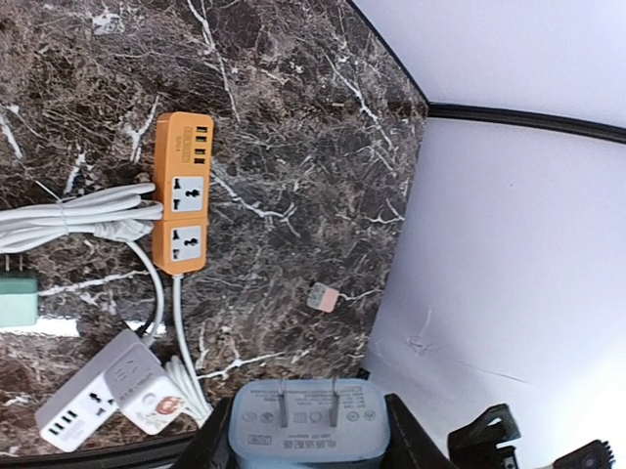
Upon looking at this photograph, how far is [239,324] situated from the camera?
44.3 cm

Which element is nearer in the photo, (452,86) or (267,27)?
(267,27)

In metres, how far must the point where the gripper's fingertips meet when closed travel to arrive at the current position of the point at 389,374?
0.81

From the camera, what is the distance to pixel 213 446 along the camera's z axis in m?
0.07

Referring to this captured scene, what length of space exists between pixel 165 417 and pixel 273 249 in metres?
0.26

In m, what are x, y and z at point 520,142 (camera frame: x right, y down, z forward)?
(0.532, -0.231, 0.687)

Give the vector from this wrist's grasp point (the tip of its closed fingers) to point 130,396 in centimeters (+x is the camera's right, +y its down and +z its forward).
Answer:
(-15.4, 8.5, 14.9)

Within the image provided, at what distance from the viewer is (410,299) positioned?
0.81 m

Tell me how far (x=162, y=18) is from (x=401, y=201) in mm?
614

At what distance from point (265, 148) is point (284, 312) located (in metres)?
0.25

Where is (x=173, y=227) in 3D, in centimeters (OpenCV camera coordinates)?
(-12.6, -0.8, 30.7)

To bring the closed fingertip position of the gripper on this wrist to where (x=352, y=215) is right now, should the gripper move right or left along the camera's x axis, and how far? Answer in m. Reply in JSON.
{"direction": "right", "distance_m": 0.083}

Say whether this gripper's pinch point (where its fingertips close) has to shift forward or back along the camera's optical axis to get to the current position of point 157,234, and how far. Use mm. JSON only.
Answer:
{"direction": "forward", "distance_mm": 217}

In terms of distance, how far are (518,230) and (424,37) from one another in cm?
47.1

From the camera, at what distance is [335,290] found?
0.60 m

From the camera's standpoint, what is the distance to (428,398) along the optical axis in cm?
73.0

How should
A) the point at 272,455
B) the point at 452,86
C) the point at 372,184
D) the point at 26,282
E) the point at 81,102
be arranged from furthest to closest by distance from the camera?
the point at 452,86 → the point at 372,184 → the point at 81,102 → the point at 26,282 → the point at 272,455

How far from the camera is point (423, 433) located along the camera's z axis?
6.8cm

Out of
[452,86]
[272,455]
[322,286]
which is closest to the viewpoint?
[272,455]

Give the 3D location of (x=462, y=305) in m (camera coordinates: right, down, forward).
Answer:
(0.374, 0.166, 0.728)

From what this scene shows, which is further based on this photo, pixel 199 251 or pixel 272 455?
pixel 199 251

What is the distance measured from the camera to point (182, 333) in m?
0.35

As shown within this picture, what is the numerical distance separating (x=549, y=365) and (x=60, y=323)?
862mm

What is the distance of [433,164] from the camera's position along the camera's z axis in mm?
828

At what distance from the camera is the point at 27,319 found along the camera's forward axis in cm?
21.1

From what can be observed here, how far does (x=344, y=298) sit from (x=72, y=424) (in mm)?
510

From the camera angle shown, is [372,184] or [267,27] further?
[372,184]
